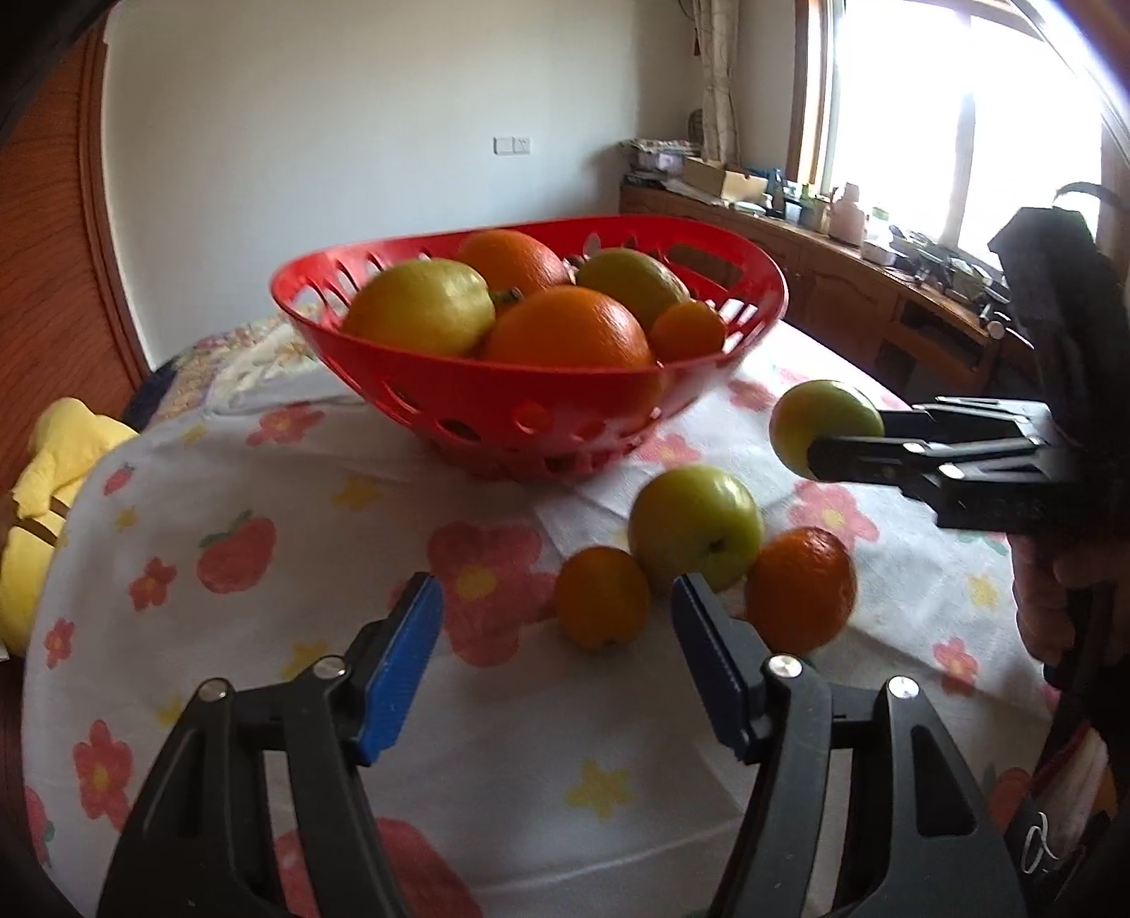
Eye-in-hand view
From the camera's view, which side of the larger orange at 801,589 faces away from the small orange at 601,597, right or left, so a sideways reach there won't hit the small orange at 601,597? right
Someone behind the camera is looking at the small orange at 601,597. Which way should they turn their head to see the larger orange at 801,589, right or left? right
